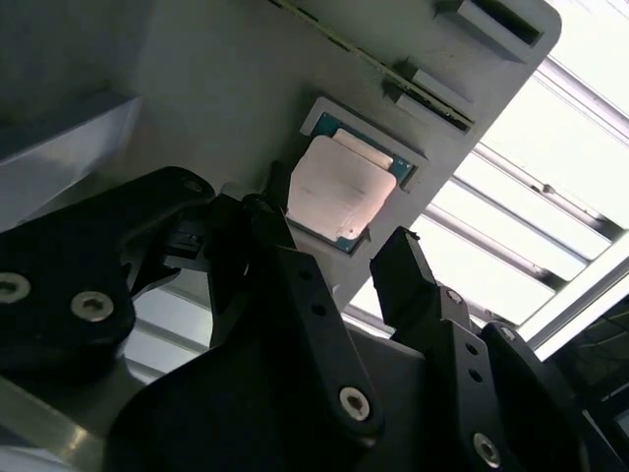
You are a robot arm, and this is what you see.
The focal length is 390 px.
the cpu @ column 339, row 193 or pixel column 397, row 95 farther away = cpu @ column 339, row 193
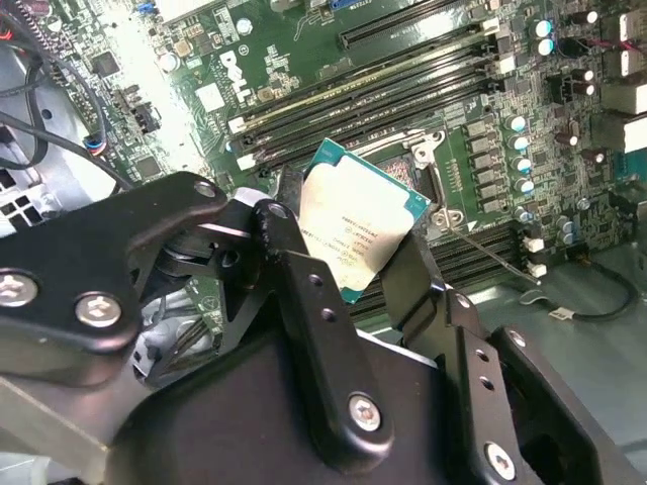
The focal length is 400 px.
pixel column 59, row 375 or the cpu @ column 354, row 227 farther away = cpu @ column 354, row 227
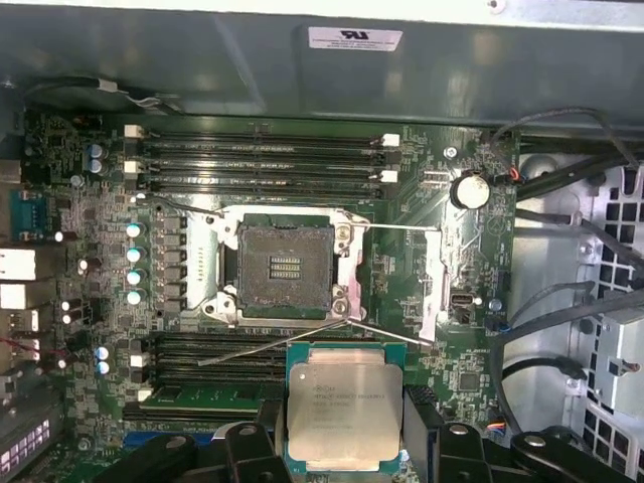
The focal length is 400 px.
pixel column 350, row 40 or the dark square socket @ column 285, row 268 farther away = dark square socket @ column 285, row 268
